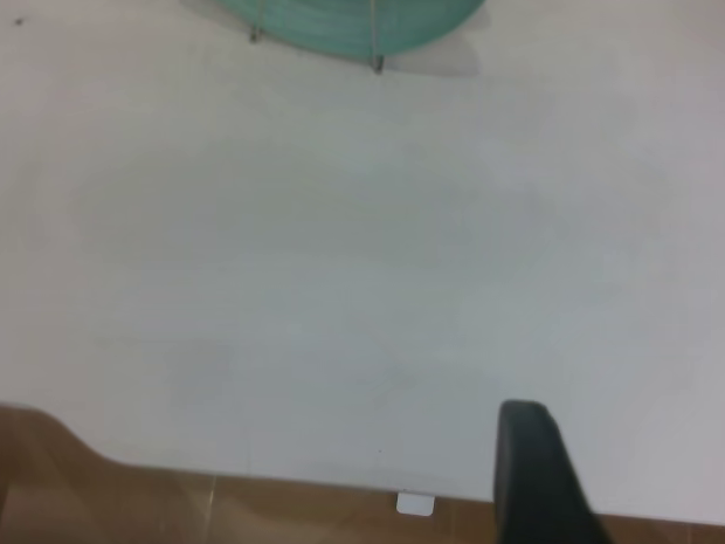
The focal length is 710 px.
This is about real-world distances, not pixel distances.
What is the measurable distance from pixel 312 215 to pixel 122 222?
0.373ft

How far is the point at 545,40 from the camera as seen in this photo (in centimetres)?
49.4

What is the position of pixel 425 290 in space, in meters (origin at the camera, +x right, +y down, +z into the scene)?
(0.038, 0.011, 0.430)

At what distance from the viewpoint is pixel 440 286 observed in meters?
0.432

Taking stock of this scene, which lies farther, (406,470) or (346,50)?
(346,50)

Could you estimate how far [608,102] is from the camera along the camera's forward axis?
0.483 meters

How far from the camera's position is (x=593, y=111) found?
47.9 cm

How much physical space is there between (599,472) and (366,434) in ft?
0.438

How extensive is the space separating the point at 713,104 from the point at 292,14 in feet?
0.954

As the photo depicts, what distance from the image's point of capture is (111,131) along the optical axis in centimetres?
44.5

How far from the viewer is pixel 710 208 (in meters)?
0.464

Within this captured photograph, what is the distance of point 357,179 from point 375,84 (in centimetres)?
7.0

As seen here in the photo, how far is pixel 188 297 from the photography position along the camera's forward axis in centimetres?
41.6

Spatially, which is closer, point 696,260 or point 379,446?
point 379,446

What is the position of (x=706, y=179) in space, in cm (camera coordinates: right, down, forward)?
(22.5, -6.0, 47.1)

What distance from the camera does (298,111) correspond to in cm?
46.0

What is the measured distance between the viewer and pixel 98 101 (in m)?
0.450

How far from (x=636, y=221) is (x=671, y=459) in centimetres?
14.7

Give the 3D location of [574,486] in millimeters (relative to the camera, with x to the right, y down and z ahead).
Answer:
(29, 29, 97)

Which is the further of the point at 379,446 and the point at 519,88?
the point at 519,88

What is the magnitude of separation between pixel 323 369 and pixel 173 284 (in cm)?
10.1
